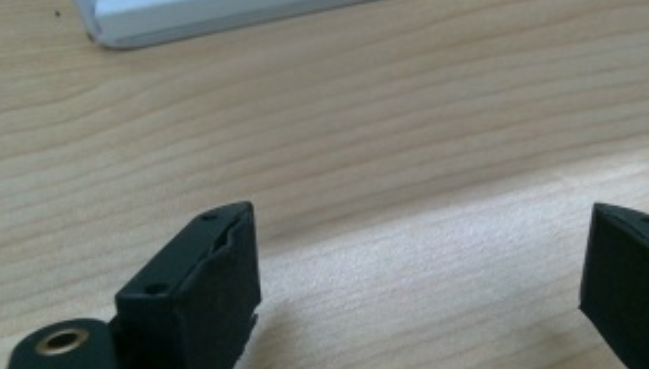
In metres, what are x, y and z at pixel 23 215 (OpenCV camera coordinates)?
(-0.079, 0.008, 0.134)

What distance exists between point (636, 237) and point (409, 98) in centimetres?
8.5

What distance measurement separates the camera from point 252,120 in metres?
0.147

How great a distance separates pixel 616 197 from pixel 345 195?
7.3 cm

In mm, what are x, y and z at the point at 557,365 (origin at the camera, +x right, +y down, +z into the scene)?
(51, 40, 99)

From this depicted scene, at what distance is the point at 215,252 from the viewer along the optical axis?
0.079m

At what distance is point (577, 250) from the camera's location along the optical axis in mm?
114

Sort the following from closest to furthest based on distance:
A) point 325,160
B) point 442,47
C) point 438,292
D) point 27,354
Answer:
point 27,354 < point 438,292 < point 325,160 < point 442,47

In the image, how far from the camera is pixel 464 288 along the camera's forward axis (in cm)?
11.1

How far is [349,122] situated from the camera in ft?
0.471

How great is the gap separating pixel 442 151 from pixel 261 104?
0.057 metres

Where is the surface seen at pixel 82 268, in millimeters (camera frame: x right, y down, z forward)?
(-59, 21, 124)

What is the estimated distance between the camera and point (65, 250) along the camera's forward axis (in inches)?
5.01

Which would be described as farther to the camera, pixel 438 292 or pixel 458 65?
pixel 458 65

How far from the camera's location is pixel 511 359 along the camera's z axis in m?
0.101

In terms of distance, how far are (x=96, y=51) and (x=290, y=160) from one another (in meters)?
0.082

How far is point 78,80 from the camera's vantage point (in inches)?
6.39

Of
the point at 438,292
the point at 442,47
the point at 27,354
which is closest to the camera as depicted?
the point at 27,354

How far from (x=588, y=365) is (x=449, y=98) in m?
0.084

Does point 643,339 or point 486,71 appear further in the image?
point 486,71

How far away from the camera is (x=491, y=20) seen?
165 mm

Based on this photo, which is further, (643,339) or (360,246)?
(360,246)
